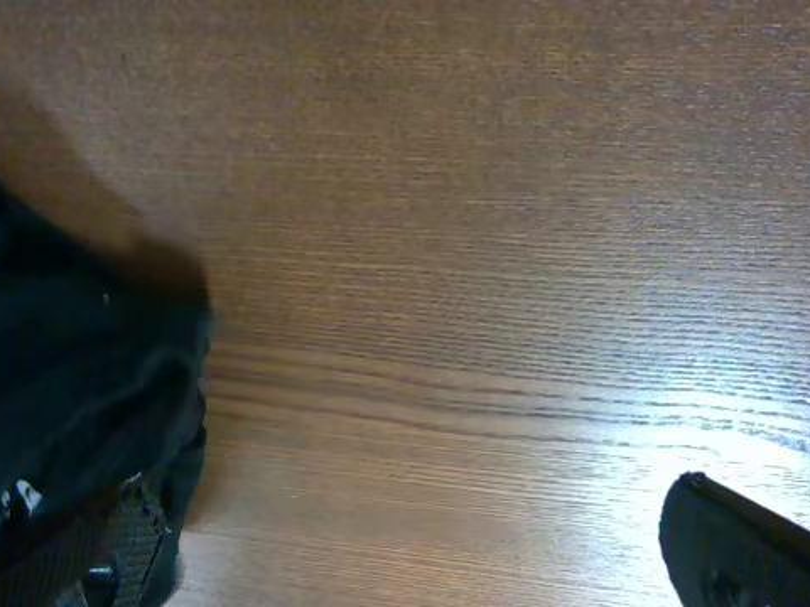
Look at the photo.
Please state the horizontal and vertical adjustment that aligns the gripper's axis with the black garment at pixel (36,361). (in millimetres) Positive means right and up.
(-130, -26)

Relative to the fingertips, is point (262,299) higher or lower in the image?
higher

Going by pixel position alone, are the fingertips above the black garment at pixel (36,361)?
no

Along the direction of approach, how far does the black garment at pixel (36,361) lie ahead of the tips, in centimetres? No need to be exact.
9

